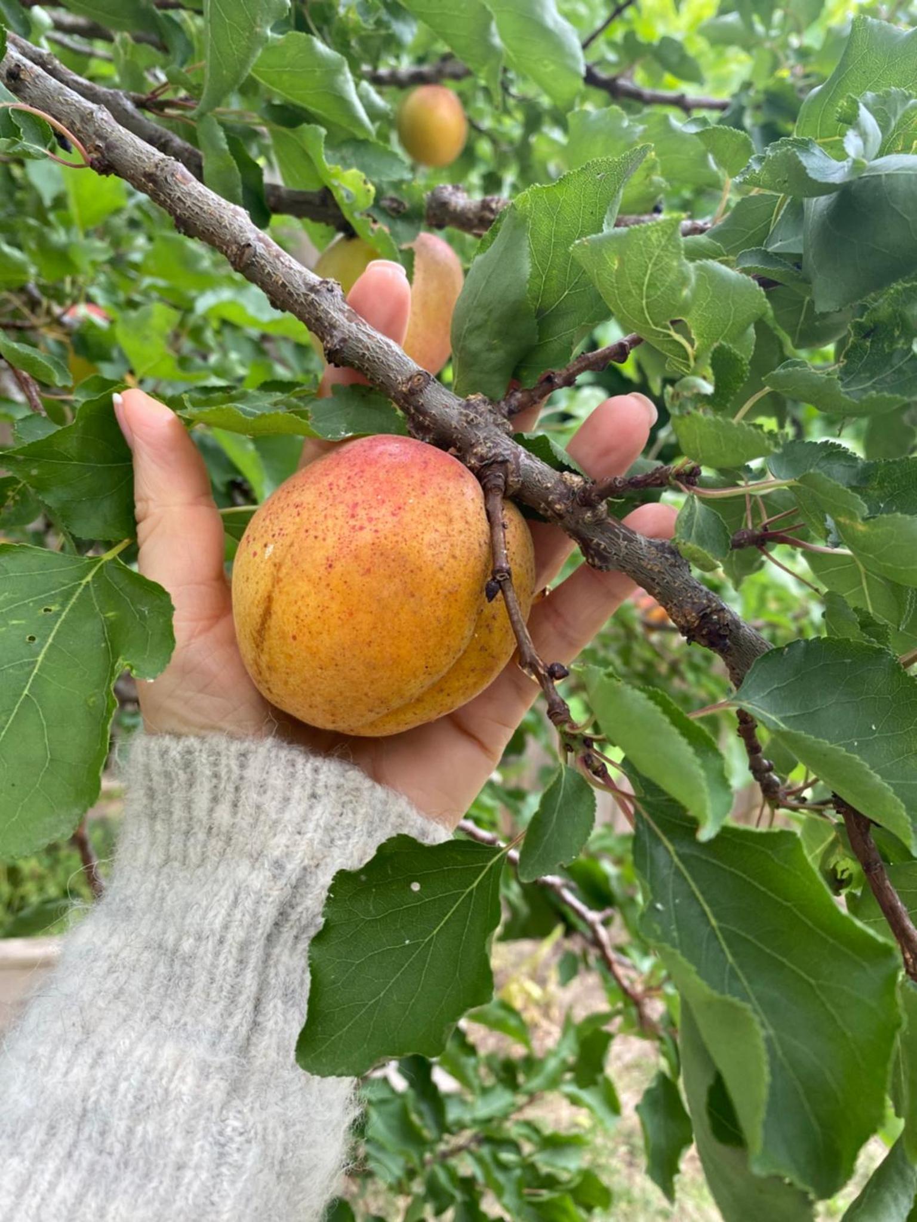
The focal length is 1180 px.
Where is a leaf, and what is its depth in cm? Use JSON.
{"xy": [774, 988], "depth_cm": 20.5}
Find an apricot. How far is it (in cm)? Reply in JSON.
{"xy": [374, 588], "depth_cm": 25.7}
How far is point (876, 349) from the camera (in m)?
0.246
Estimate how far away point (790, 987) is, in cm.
20.4
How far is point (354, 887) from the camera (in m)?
0.245
